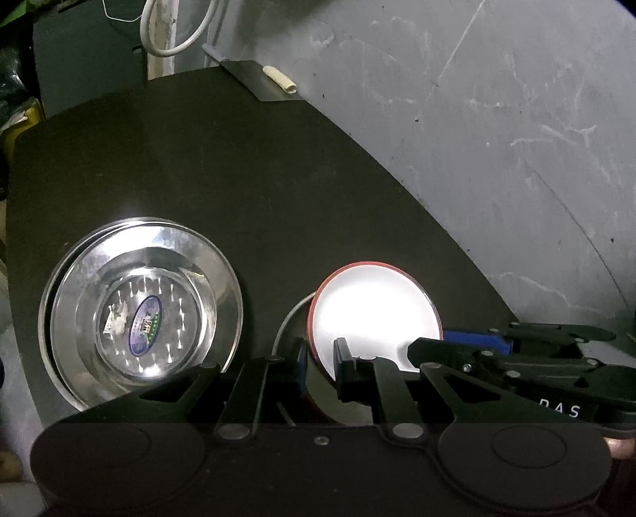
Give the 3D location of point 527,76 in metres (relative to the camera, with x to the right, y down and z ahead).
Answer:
(0.212, -0.201, 0.198)

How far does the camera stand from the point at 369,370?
0.11 meters

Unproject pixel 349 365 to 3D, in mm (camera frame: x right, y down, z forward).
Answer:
(12, 38, 117)

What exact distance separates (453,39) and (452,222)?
23.9 centimetres

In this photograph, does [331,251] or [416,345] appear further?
[331,251]

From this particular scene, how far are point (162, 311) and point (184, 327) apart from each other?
2.4 cm

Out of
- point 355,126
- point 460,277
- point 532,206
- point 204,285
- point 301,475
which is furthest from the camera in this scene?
point 355,126

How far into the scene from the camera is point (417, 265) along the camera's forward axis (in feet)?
1.06

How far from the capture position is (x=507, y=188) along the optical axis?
285 millimetres

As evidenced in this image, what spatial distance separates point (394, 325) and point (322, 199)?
7.48 inches

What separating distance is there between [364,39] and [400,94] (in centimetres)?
9.9

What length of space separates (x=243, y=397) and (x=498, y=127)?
1.129 feet

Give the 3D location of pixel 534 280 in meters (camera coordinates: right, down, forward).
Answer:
(0.266, 0.010, 0.302)

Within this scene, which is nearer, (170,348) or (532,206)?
(170,348)

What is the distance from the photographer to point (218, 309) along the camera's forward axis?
0.21 m

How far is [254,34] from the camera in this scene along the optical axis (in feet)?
1.45

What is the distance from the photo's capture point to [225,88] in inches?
16.09

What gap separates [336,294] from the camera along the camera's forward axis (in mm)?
182

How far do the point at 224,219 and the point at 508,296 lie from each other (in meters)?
0.36

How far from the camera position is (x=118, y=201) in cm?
25.3

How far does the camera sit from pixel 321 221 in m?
0.31

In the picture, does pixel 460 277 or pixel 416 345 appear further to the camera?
pixel 460 277

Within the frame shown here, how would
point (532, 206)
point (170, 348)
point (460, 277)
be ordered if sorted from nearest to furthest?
1. point (170, 348)
2. point (532, 206)
3. point (460, 277)
